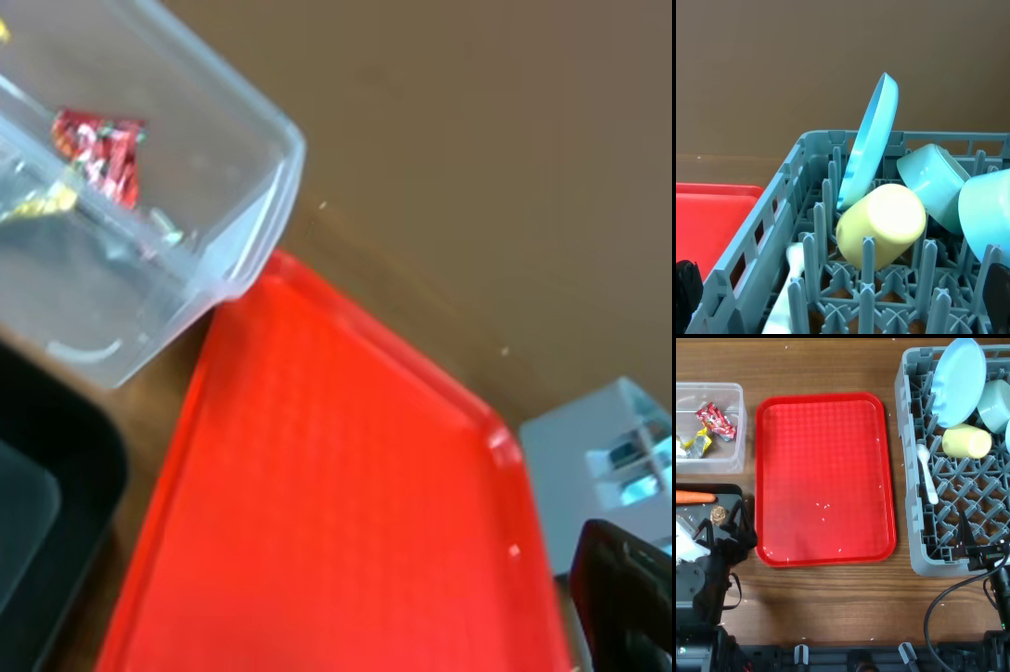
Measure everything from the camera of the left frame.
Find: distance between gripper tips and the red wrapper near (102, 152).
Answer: roughly 32.5 centimeters
